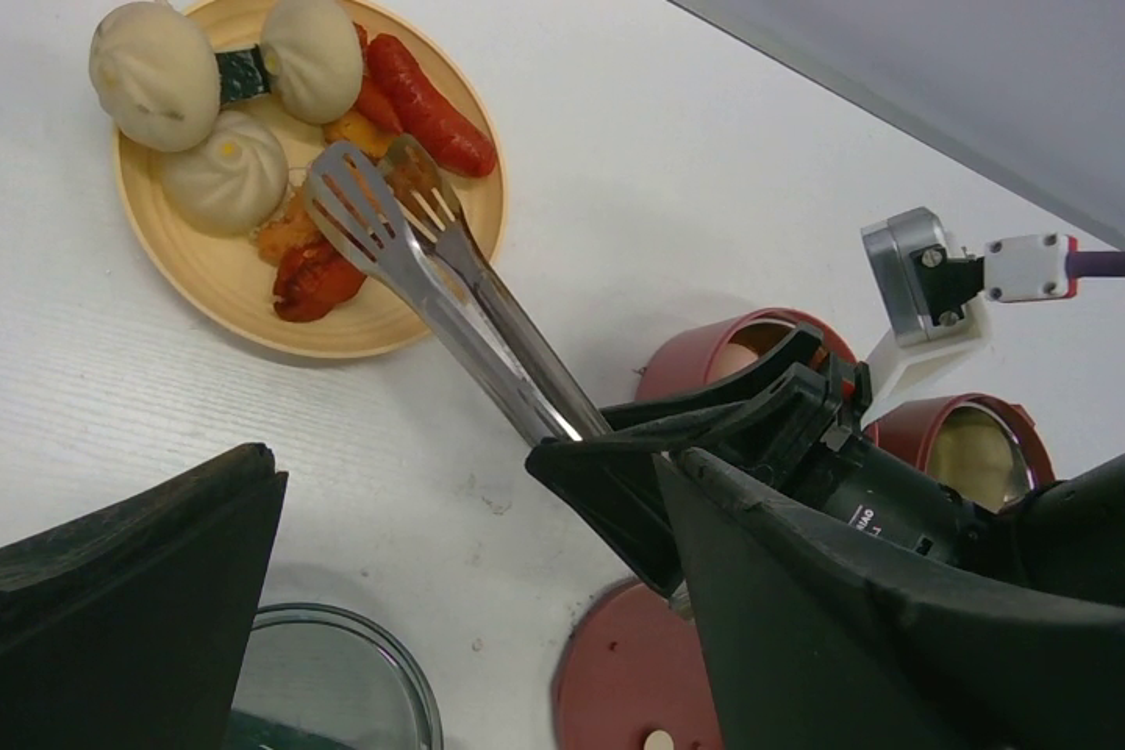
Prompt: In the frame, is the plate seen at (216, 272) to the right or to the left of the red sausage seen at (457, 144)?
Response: left

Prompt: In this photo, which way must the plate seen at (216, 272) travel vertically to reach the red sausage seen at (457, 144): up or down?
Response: up

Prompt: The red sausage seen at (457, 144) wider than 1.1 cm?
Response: Yes.

